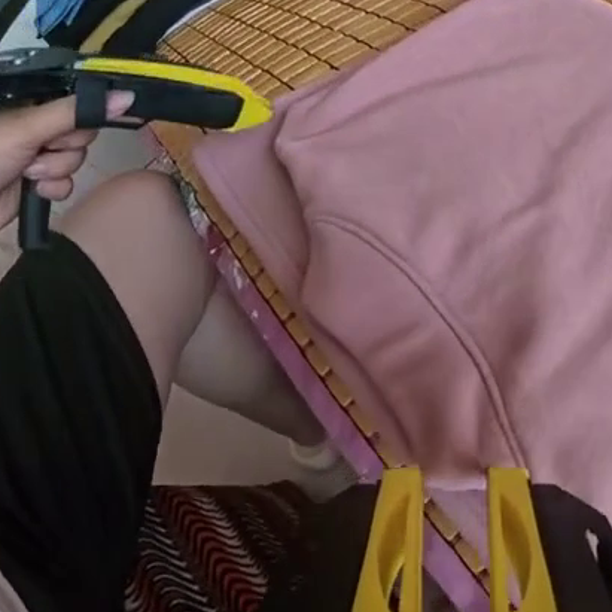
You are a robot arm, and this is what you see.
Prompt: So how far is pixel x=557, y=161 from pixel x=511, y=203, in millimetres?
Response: The Euclidean distance from pixel x=557, y=161 to pixel x=511, y=203 measures 41 mm.

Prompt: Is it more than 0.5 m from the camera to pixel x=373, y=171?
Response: Nope.

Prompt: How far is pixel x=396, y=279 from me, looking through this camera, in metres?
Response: The z-distance from the camera to pixel x=396, y=279 is 0.234 m.

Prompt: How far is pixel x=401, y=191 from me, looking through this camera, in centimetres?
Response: Pixel x=401, y=191 lies at roughly 25.8 cm from the camera.

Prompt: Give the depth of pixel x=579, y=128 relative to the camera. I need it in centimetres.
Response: The distance between the lens and pixel x=579, y=128 is 21.9 cm.

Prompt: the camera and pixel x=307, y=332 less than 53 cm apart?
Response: Yep.

